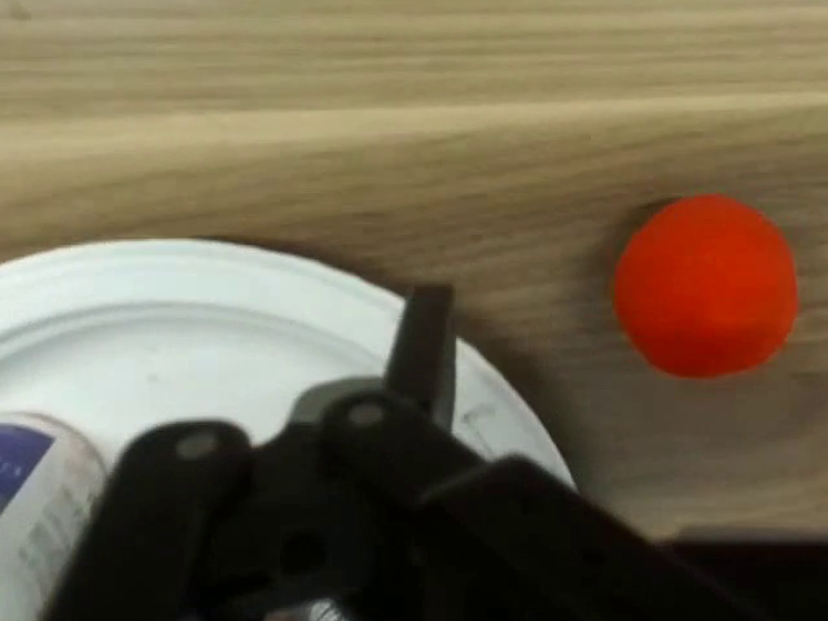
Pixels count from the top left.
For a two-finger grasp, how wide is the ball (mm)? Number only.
44

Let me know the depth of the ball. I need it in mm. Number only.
214

